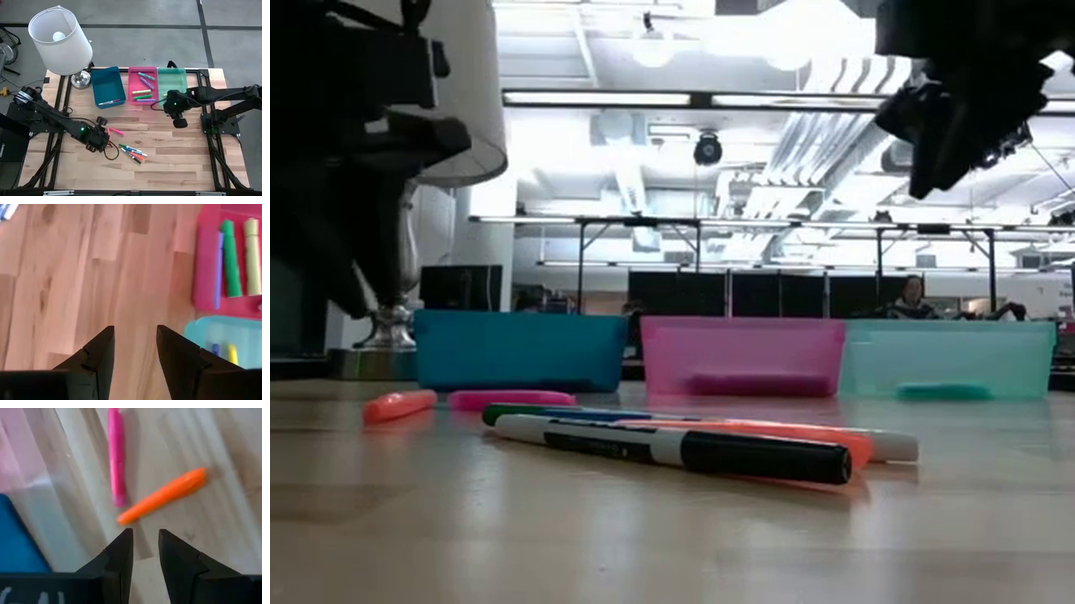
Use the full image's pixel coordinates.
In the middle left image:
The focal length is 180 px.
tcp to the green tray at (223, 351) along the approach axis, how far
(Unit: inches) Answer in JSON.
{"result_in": 5.1}

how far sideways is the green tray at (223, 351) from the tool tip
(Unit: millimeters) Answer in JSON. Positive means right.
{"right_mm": 148}

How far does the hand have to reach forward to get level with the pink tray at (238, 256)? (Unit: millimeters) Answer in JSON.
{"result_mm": 194}

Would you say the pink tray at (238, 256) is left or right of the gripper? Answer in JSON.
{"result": "right"}

